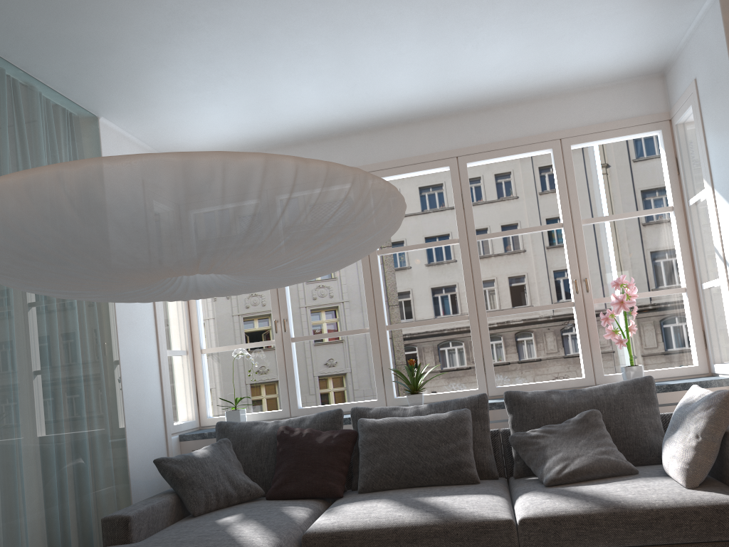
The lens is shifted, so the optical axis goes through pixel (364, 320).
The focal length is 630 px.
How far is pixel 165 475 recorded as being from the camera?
344cm

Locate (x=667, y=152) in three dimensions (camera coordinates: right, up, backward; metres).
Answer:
(1.96, 1.09, -4.07)

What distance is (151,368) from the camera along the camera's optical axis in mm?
4011

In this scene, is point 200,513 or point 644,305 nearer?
point 200,513

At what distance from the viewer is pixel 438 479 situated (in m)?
3.35

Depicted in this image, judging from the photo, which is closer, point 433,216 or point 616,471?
point 616,471

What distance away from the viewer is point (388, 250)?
4.39 metres

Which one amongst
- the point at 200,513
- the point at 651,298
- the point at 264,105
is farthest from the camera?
the point at 651,298

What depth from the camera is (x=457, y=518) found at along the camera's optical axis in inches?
108

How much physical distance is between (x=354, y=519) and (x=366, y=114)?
2.64 m

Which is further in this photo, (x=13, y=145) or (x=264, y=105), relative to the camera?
(x=264, y=105)

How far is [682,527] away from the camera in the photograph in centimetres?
254

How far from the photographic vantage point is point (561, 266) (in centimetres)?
5538

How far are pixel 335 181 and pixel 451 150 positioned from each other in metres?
2.89

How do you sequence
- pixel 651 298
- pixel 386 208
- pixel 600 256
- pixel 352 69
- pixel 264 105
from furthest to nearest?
pixel 600 256 → pixel 651 298 → pixel 264 105 → pixel 352 69 → pixel 386 208

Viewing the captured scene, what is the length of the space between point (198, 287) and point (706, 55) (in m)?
3.01

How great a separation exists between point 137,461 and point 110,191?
2.66 metres

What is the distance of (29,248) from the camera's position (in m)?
1.60

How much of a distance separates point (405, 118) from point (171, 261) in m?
3.03

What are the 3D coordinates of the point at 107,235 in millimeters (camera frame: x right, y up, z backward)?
(-631, 210, -1548)

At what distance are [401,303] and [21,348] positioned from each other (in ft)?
192

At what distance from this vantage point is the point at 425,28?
321 centimetres

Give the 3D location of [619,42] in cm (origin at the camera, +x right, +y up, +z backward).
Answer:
(146, 159, -361)
